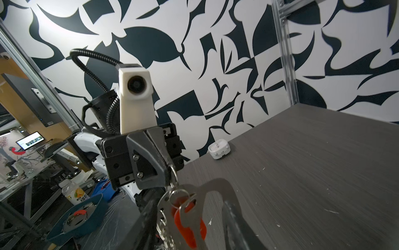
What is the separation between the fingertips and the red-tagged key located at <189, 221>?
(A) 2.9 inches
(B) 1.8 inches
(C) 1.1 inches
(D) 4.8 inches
(C)
